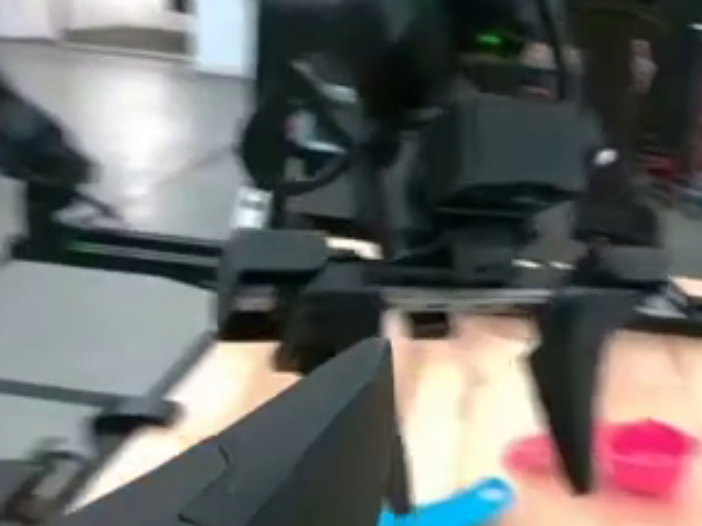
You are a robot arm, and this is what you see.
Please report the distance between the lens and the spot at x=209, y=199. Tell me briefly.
The spot at x=209, y=199 sits 3650 mm from the camera.

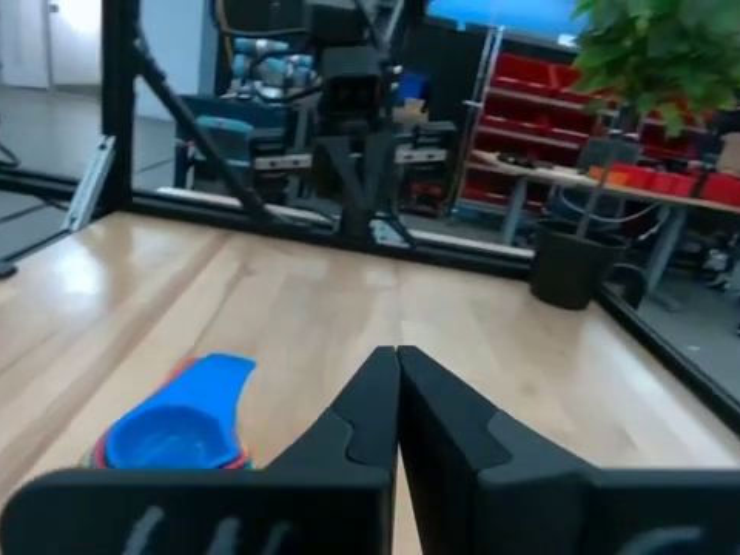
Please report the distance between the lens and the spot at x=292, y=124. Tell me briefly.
The spot at x=292, y=124 sits 2635 mm from the camera.

